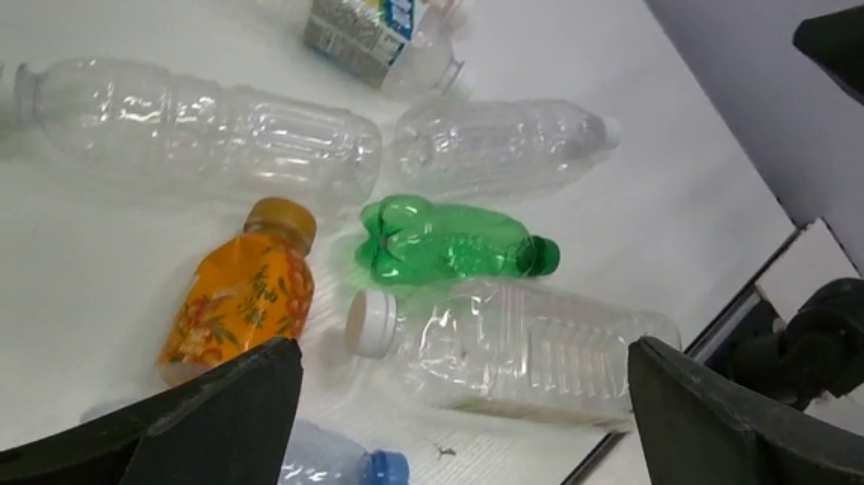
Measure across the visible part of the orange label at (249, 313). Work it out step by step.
Real size ≈ 6.1 cm
Endpoints: (191, 290), (299, 334)
Size in the image = √((299 - 191)² + (334 - 290)²) = 117 px
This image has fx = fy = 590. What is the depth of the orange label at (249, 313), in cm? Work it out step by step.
Depth = focal length · real size / size in the image = 590 · 6.1 / 117 = 30.8 cm
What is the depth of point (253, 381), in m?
0.120
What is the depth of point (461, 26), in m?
0.531
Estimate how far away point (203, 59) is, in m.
0.395
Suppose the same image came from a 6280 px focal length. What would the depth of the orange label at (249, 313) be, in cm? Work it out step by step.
Depth = focal length · real size / size in the image = 6280 · 6.1 / 117 = 327.4 cm
